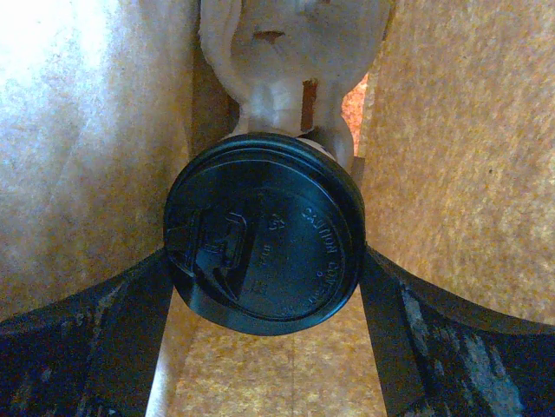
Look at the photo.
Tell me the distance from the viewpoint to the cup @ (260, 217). 12.8 cm
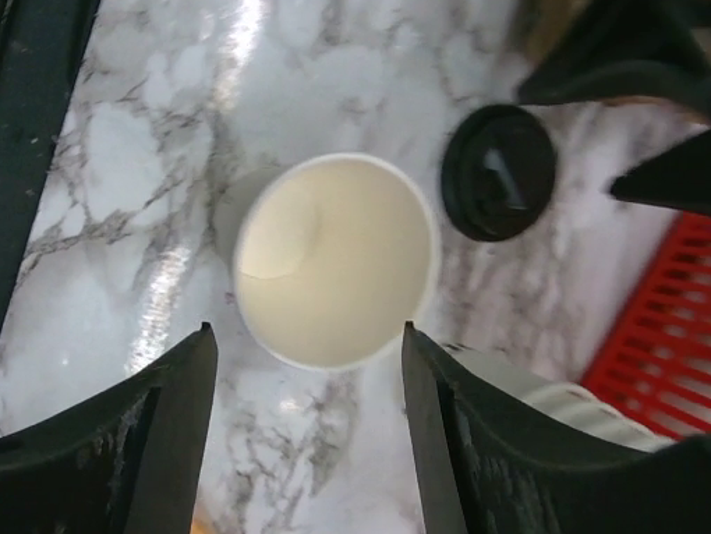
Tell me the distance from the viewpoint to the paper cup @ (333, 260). 30.4 cm
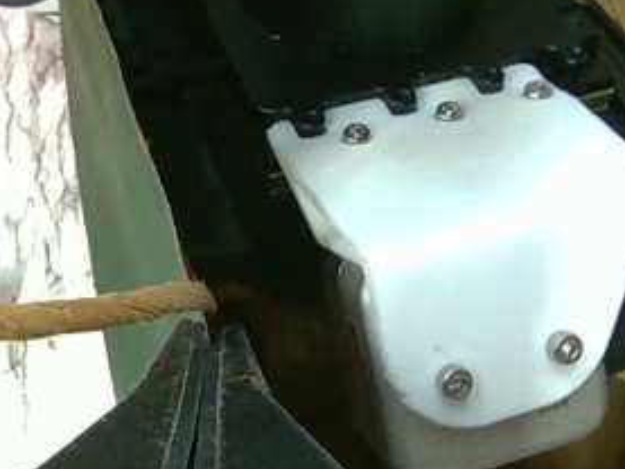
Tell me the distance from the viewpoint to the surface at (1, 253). 48.1 cm
